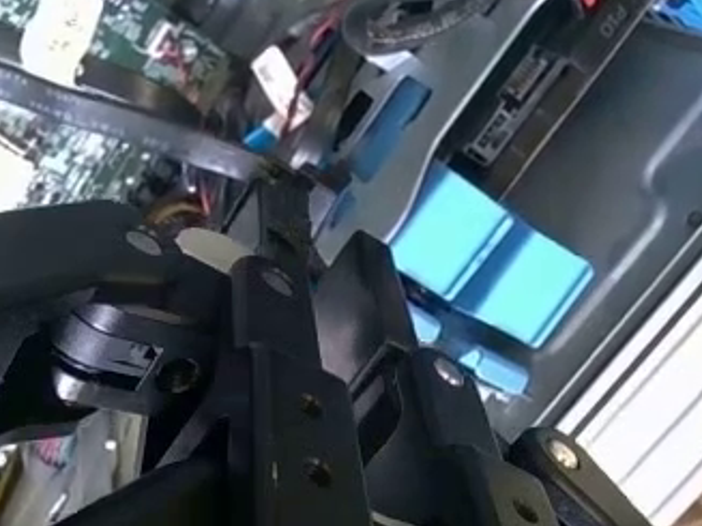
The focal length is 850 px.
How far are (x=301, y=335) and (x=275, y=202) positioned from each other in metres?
0.042

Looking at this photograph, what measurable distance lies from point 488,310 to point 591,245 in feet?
0.162

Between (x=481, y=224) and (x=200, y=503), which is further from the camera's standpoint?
(x=481, y=224)

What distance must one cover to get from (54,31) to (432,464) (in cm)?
12.8

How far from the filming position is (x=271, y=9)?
315 millimetres

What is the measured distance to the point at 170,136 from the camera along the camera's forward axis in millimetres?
152

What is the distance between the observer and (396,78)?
239mm

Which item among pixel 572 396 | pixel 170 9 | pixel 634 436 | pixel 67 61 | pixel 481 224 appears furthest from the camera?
pixel 634 436

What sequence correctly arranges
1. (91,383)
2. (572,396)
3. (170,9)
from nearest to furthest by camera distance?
(91,383)
(572,396)
(170,9)

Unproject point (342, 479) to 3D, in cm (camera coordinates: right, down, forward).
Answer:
(-0.1, 2.1, 8.3)

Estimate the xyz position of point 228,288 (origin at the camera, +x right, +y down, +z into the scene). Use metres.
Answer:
(-0.017, 0.003, 0.113)

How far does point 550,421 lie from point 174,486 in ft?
0.534

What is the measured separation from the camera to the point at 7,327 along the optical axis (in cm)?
8.8

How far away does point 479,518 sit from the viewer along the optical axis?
3.45 inches

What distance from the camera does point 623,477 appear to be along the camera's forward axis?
0.491 meters

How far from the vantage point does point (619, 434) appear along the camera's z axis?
1.560 feet

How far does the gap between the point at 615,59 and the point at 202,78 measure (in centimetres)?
13.9

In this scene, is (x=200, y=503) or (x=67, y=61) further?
(x=67, y=61)

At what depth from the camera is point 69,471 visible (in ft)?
0.971

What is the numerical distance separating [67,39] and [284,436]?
12.5cm

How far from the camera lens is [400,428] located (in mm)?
110

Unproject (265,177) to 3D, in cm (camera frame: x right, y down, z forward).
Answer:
(-1.6, -1.6, 15.8)
